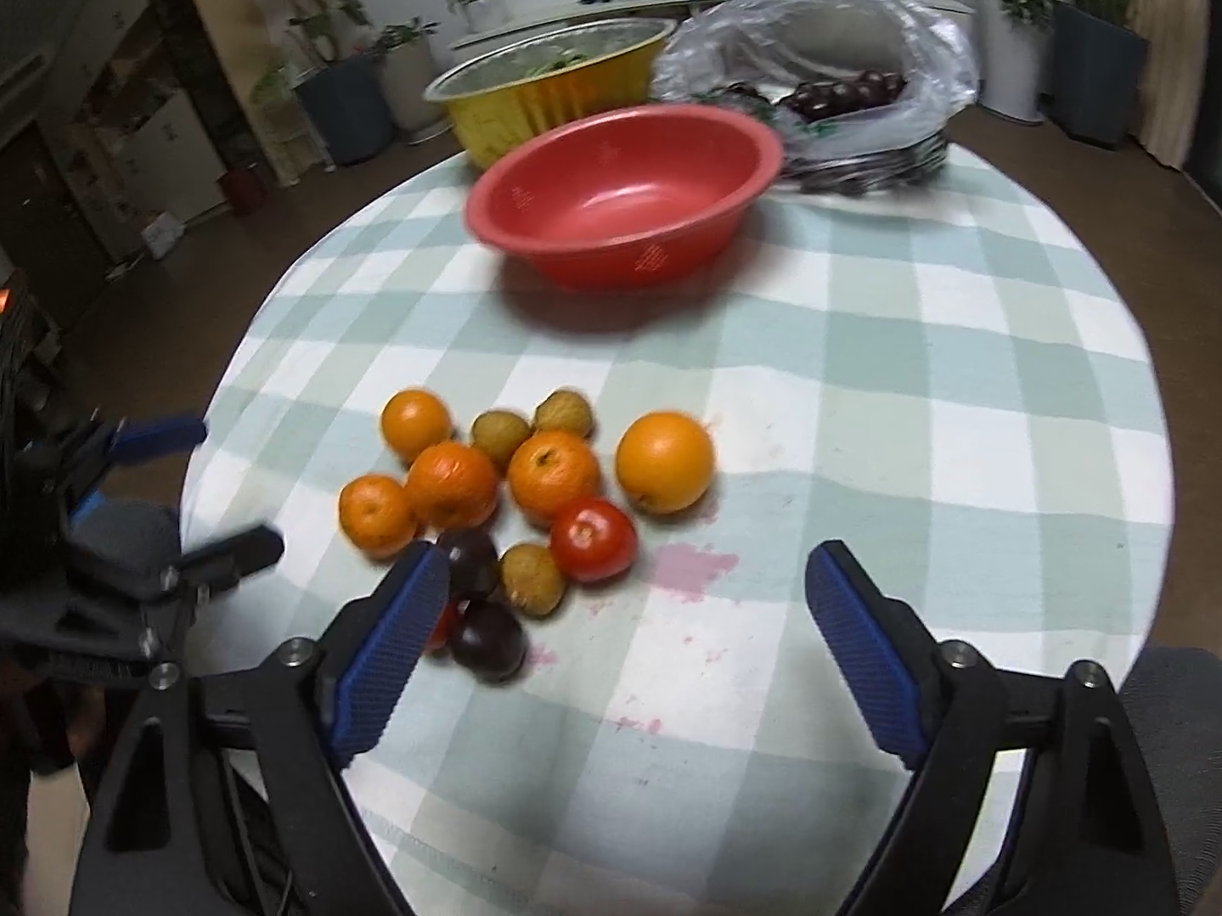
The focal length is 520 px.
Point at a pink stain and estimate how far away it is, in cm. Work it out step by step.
Pixel: (685, 570)
Edge pixels: (654, 567), (720, 577)
Size in pixels = √((720 − 654)² + (577 − 567)²) = 67 px
Physical size ≈ 2.5 cm
Depth = focal length × physical size / size in pixels = 520 × 2.5 / 67 = 19.4 cm
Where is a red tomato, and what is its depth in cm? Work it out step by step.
Pixel: (590, 531)
Edge pixels: (553, 556), (631, 522)
Size in pixels = √((631 − 553)² + (556 − 522)²) = 85 px
Physical size ≈ 3.0 cm
Depth = focal length × physical size / size in pixels = 520 × 3.0 / 85 = 18.4 cm
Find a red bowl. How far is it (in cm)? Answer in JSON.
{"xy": [628, 199], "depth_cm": 36.0}
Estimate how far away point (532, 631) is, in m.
0.182
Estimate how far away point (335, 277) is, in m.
0.398
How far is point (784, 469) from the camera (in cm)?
20.3
